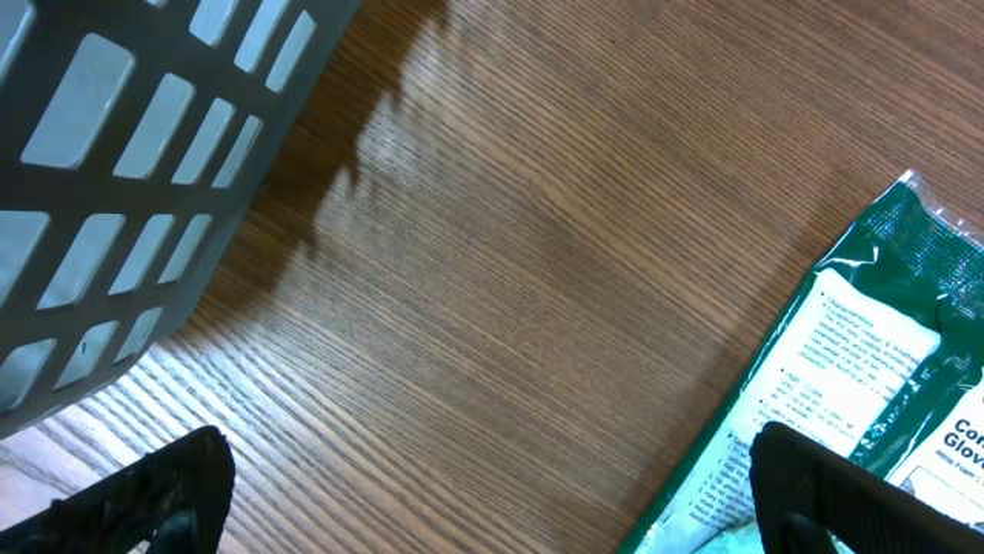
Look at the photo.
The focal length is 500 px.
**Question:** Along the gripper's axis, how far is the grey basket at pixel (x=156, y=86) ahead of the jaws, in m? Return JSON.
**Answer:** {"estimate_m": 0.062}

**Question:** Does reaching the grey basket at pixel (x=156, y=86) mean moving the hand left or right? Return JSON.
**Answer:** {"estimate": "left"}

